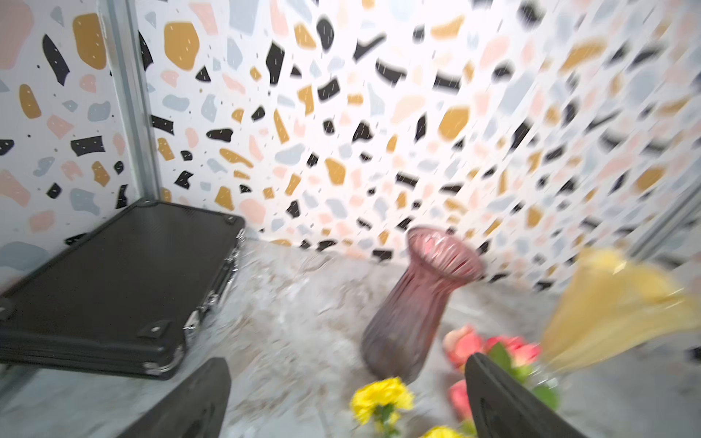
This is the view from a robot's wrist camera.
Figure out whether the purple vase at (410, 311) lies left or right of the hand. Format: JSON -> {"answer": "right"}
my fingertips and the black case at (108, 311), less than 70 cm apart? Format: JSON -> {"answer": true}
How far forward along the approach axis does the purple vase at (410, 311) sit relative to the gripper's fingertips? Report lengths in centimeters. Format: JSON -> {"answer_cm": 18.2}
